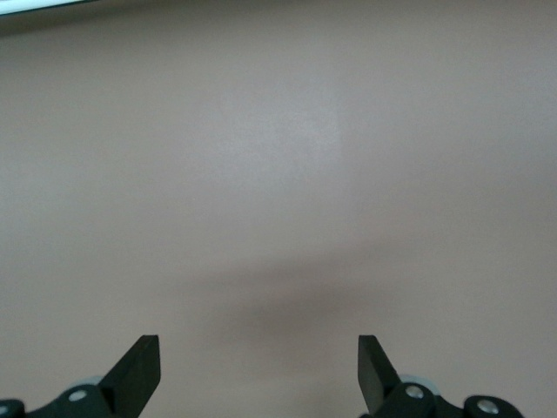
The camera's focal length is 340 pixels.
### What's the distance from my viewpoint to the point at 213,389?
24.2 inches.

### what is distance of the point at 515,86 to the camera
22.4 inches.

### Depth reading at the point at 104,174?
23.1 inches.

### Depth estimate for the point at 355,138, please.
22.8 inches.

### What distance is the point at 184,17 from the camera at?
22.2 inches.

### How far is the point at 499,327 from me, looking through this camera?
23.7 inches.

